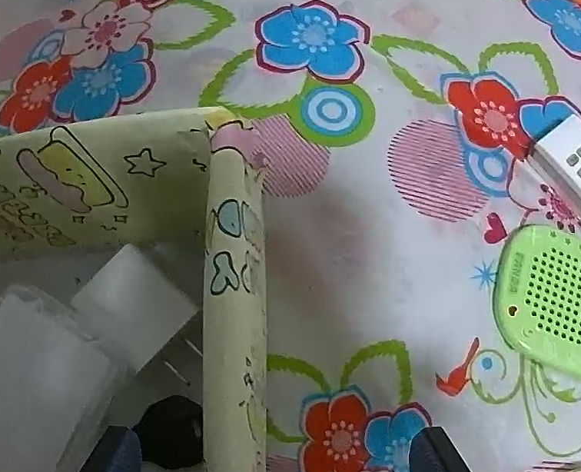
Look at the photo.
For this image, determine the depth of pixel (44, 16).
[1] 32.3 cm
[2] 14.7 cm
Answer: [1] 32.3 cm
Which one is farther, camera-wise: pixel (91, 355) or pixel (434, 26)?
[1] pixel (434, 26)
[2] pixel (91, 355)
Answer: [1] pixel (434, 26)
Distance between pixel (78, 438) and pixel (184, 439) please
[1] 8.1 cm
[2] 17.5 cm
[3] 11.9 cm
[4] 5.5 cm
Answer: [4] 5.5 cm
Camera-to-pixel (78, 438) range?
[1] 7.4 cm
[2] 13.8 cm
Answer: [2] 13.8 cm
